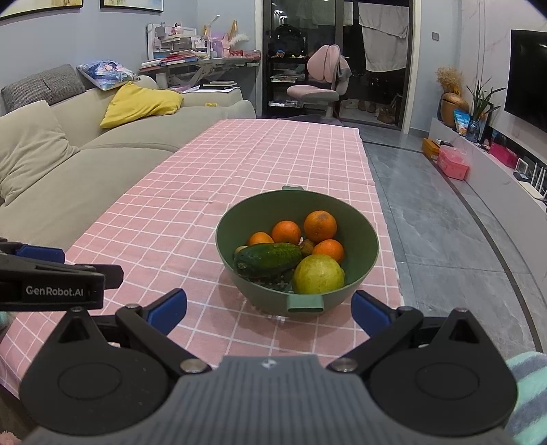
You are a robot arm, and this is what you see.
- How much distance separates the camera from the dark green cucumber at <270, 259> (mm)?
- 269 millimeters
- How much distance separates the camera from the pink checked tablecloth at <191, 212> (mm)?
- 476 millimeters
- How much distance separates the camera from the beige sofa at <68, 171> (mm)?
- 666 millimeters
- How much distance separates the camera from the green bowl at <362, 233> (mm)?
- 325 millimeters
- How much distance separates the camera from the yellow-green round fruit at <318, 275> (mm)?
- 272 millimeters
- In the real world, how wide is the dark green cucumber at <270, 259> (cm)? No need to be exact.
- 4 centimeters
